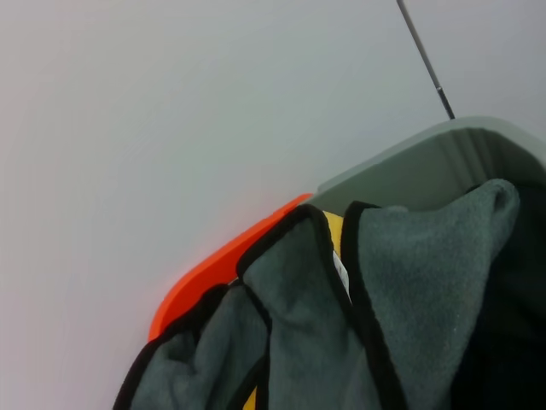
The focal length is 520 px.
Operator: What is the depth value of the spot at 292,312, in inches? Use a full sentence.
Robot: In camera coordinates, the spot at 292,312 has a depth of 11.9 in.
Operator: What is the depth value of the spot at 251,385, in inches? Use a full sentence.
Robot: In camera coordinates, the spot at 251,385 has a depth of 12.0 in.
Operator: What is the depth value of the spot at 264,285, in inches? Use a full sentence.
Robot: In camera coordinates, the spot at 264,285 has a depth of 12.2 in.
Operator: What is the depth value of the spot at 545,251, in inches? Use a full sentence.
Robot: In camera coordinates, the spot at 545,251 has a depth of 9.3 in.
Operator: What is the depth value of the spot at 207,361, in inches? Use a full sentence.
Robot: In camera coordinates, the spot at 207,361 has a depth of 11.7 in.
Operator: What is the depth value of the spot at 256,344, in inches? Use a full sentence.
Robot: In camera coordinates, the spot at 256,344 has a depth of 12.4 in.
